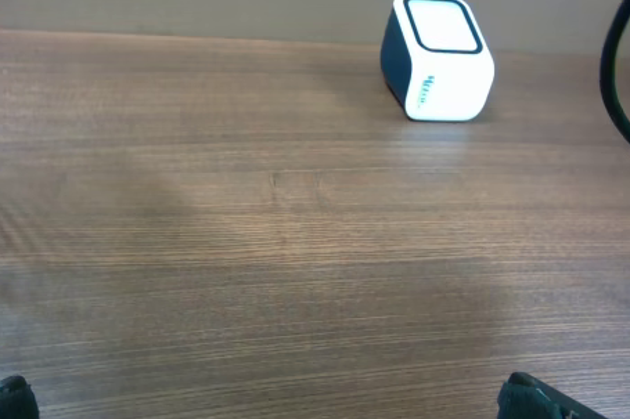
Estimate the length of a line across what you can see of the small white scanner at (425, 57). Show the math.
Physical span ≈ 11.4 cm
Edges: (381, 57), (490, 57)
Apparent span = 490 - 381 = 109 px
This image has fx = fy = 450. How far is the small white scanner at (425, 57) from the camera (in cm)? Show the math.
Distance = focal length × physical span / apparent span = 450 × 11.4 / 109 = 47.1 cm
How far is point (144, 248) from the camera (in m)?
0.30
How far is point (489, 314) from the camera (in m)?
0.29
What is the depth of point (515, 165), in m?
0.42
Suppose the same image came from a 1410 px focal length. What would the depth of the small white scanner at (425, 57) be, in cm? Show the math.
Distance = focal length × physical span / apparent span = 1410 × 11.4 / 109 = 147.5 cm
